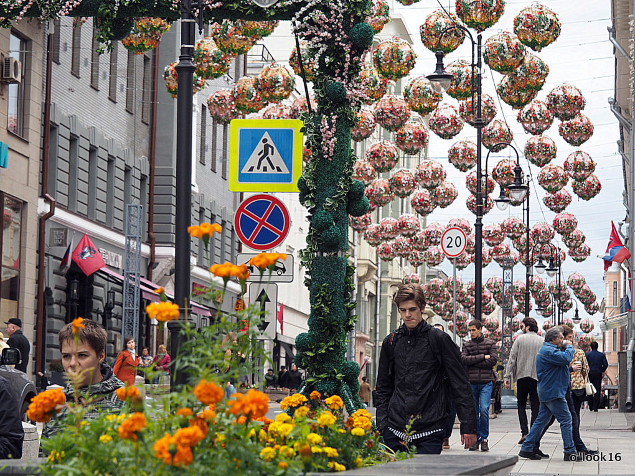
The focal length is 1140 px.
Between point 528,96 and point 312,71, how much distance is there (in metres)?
9.64

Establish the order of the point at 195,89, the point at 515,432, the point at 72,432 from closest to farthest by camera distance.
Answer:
the point at 72,432 → the point at 195,89 → the point at 515,432

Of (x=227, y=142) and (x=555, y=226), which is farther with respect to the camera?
(x=227, y=142)

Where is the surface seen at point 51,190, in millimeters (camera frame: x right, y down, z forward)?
(-6720, -1198, 28879)

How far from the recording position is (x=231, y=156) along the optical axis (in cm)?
1263

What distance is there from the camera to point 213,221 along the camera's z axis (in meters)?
46.6

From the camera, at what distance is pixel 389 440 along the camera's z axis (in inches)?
304

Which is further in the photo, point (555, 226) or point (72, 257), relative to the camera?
point (555, 226)

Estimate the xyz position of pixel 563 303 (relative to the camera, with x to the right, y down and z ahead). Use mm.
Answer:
(13757, 3662, 63899)

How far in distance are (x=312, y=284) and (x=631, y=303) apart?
84.6 feet

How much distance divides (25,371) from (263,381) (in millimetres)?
19338

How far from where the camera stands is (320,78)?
35.8ft

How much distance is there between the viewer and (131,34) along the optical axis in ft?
44.9

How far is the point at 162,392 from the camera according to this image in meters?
4.38

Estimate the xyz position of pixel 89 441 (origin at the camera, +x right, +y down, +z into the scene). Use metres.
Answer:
(-0.80, 0.72, 4.03)

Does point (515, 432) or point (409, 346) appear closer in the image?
point (409, 346)

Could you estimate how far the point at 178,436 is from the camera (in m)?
3.68

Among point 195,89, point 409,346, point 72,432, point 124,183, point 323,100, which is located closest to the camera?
point 72,432

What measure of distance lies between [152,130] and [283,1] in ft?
93.5

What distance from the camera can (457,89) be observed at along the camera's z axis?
21.6 meters

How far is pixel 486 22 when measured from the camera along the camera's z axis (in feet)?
60.8

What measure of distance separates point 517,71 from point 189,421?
16.5m

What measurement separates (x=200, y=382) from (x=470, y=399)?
4.02 meters
